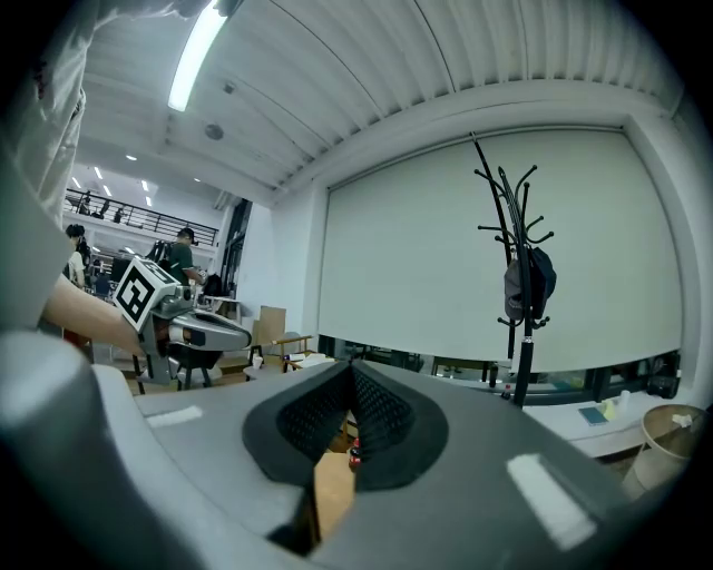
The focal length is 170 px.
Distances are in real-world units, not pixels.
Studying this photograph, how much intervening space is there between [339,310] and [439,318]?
94.1 cm

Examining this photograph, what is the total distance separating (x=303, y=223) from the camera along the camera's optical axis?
1.927m

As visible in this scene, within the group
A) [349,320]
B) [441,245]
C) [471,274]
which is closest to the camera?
[471,274]

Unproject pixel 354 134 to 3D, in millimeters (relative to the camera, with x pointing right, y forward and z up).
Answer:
(21, 1526, 1543)

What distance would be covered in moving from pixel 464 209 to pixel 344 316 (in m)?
1.383

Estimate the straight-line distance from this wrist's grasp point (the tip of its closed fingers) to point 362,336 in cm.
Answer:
144.5

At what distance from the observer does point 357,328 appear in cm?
150.6

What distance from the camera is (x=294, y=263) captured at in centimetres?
190.4

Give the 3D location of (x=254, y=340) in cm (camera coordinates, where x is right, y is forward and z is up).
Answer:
(-145.3, 219.7, -96.1)

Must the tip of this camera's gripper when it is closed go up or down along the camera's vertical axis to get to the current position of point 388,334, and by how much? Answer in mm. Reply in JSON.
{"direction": "down", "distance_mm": 432}

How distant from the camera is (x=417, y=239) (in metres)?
1.294

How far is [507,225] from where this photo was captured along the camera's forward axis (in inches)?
35.08

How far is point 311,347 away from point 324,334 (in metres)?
0.223

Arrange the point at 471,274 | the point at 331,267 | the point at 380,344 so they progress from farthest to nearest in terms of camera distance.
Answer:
1. the point at 331,267
2. the point at 380,344
3. the point at 471,274

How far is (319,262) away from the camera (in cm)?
189.0

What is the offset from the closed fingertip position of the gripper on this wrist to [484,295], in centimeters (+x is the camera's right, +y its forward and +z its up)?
(87.4, 84.1, -8.2)

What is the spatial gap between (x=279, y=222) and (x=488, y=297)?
2610 millimetres

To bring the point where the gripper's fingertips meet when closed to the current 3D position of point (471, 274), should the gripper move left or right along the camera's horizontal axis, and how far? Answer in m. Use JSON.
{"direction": "right", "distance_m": 0.819}

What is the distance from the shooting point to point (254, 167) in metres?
1.928

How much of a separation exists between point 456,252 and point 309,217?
1.562m

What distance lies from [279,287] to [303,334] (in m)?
0.734

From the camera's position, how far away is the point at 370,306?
1.460 m

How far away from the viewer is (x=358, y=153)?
1.543 meters

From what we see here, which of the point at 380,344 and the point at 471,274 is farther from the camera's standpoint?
the point at 380,344

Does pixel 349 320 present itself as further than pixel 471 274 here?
Yes

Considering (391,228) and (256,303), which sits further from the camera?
(256,303)

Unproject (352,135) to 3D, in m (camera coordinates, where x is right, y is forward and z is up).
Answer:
(-0.003, 1.546, 1.546)
